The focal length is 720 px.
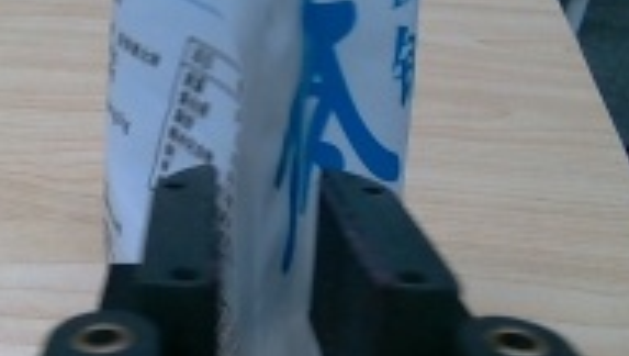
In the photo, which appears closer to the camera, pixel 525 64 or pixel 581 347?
pixel 581 347

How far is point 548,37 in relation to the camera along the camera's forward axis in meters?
0.36

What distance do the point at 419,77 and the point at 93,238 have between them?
0.17 m

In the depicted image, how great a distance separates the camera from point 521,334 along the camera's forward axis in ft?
0.24

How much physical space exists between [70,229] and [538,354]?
190mm

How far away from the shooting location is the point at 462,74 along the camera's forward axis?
33.0 cm

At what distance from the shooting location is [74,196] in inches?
9.67

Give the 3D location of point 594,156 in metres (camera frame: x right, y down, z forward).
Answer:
(0.103, -0.008, 0.287)

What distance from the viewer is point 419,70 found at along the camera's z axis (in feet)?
1.08

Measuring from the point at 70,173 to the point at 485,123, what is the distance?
6.48 inches

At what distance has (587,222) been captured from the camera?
0.26 meters

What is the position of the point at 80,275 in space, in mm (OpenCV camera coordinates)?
(-73, 30, 216)

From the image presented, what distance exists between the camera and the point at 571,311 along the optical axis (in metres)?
0.22

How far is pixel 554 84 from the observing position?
12.90 inches

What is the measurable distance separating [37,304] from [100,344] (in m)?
0.15

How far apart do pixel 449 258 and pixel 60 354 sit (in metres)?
0.19

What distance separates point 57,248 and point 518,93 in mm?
202

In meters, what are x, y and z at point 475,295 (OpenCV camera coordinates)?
(0.048, 0.036, 0.225)

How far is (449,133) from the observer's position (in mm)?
293
